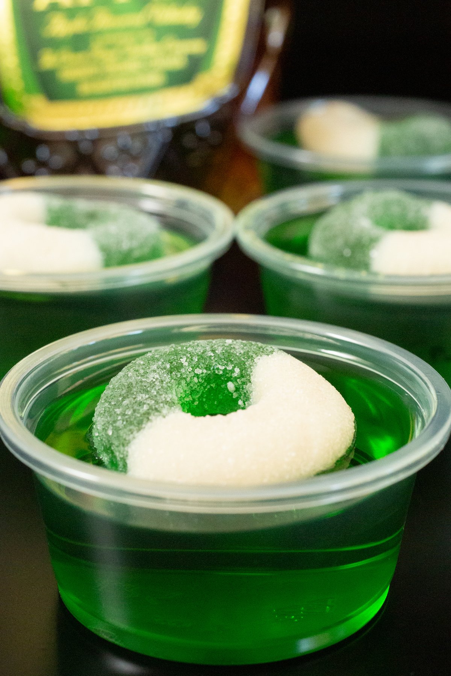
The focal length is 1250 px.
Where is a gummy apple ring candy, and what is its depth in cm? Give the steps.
Pixel: (221, 416)
Edge pixels: (95, 414), (353, 420)
Apparent span = √((353 − 95)² + (420 − 414)²) = 258 px
Actual span ≈ 3.7 cm
Depth = focal length × actual span / apparent span = 1250 × 3.7 / 258 = 17.9 cm
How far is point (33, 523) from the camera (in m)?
0.203
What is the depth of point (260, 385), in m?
0.188
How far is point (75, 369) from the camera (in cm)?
20.2
